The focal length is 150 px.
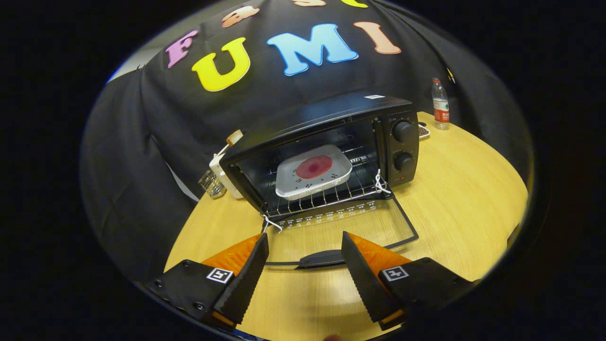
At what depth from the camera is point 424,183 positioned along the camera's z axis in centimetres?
21.6

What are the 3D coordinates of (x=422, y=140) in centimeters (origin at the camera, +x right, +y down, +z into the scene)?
(31.6, -10.1, 32.0)

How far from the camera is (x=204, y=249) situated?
0.248 metres

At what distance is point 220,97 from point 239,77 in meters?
0.138

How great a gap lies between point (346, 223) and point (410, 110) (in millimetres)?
210

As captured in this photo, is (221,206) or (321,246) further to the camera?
(221,206)

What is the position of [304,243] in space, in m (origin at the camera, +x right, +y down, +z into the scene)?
(-0.005, 0.125, 0.211)

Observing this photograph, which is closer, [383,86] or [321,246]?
[321,246]

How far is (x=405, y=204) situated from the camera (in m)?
0.203

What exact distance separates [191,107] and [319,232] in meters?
0.834

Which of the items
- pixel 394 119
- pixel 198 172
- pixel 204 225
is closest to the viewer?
pixel 394 119

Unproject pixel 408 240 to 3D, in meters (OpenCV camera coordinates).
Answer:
(0.129, 0.100, 0.143)

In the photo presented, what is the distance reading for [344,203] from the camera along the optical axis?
9.96 inches

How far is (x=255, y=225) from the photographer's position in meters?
0.280

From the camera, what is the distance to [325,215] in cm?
24.6

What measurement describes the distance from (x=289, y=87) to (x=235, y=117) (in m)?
0.282

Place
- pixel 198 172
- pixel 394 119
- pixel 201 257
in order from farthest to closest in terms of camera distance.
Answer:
pixel 198 172
pixel 201 257
pixel 394 119

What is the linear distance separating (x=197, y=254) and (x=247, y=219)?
0.591ft

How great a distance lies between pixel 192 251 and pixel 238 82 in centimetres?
72.3

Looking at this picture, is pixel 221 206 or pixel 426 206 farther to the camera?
pixel 221 206

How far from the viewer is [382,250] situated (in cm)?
9.5

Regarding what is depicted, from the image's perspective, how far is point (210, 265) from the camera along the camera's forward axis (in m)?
0.066

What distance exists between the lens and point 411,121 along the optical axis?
0.156 m
